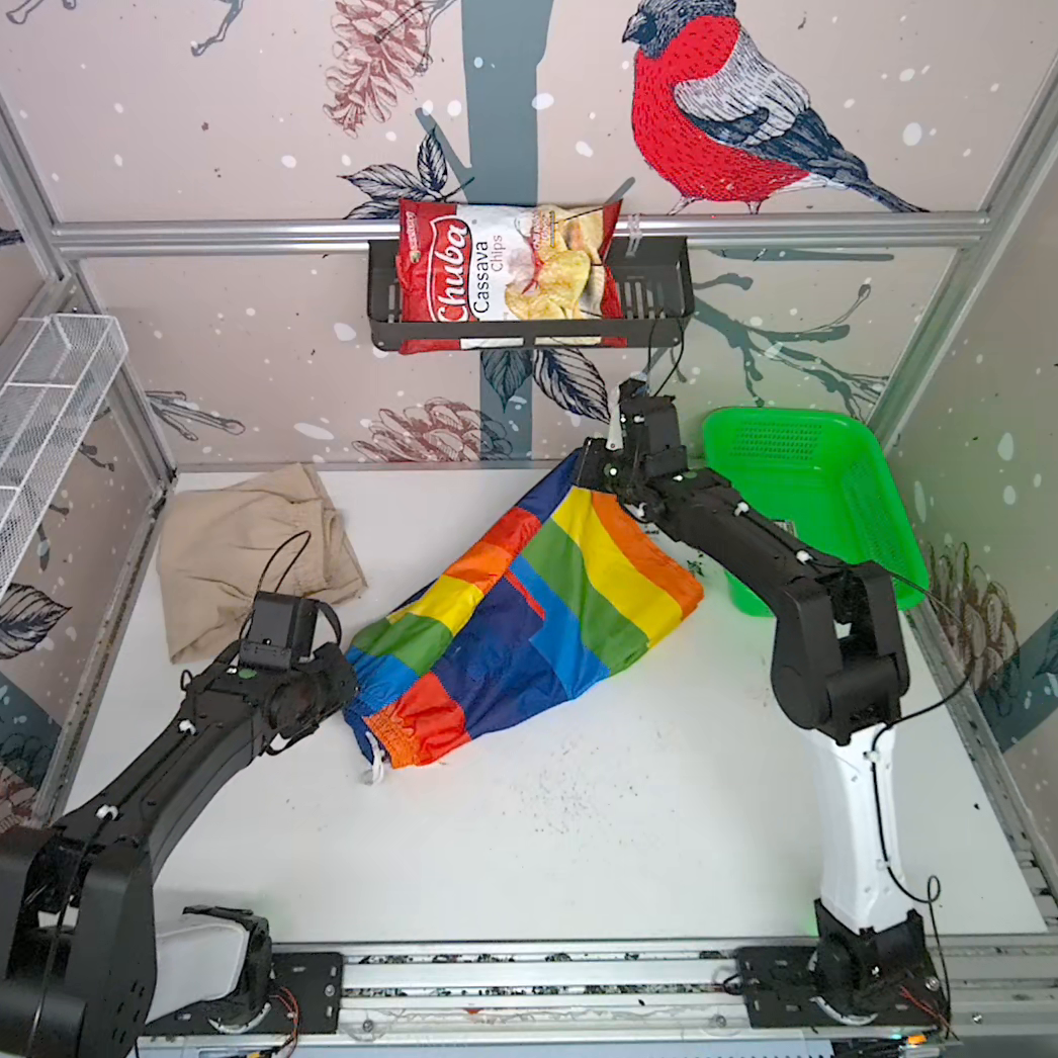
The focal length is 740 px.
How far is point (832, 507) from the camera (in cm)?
118.8
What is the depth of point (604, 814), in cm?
86.7
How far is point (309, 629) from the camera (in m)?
0.727
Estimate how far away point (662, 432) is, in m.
0.820
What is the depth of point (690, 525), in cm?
75.3
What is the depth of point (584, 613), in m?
0.988
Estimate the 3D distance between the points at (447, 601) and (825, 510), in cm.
67.0
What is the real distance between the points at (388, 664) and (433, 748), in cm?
11.6
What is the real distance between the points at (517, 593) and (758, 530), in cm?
38.0
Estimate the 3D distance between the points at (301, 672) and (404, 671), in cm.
16.9
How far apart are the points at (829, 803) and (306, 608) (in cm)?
51.0
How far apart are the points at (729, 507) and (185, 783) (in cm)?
54.1
